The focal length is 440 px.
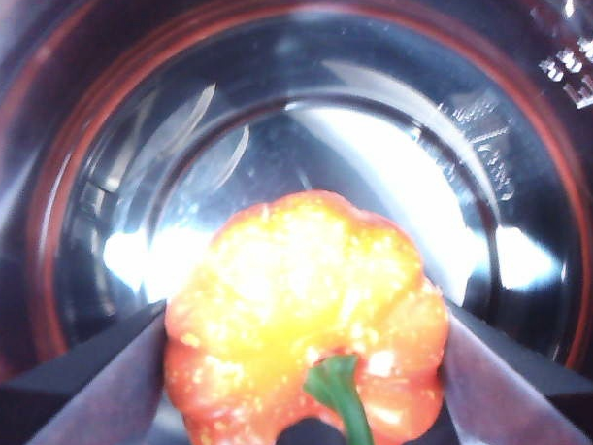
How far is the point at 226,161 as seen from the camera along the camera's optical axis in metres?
0.169

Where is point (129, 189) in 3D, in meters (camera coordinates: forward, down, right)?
(0.155, -0.011, -0.058)

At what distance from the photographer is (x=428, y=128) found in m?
0.167

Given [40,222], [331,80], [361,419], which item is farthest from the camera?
[331,80]

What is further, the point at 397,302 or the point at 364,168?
the point at 364,168

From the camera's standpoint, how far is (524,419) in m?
0.081

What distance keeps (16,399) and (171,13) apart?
107 millimetres

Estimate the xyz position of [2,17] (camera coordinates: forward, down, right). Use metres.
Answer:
(0.093, -0.043, -0.062)

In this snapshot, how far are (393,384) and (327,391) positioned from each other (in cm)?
1.9

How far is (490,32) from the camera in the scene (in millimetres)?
129

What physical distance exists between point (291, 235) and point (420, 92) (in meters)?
0.089

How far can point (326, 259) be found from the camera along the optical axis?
0.099 m

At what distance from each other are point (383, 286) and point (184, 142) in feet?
0.320

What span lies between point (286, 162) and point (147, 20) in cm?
7.0

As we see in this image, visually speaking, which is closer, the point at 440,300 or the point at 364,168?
the point at 440,300

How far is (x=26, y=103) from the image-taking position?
0.115 m

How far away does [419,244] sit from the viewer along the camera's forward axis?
174 millimetres

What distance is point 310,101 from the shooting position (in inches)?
6.64

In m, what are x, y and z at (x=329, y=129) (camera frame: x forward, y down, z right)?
(0.172, -0.037, 0.013)

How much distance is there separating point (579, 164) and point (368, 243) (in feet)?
0.281

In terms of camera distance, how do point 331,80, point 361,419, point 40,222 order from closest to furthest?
point 361,419, point 40,222, point 331,80

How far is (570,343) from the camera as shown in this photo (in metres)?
0.141

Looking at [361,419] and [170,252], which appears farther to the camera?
[170,252]
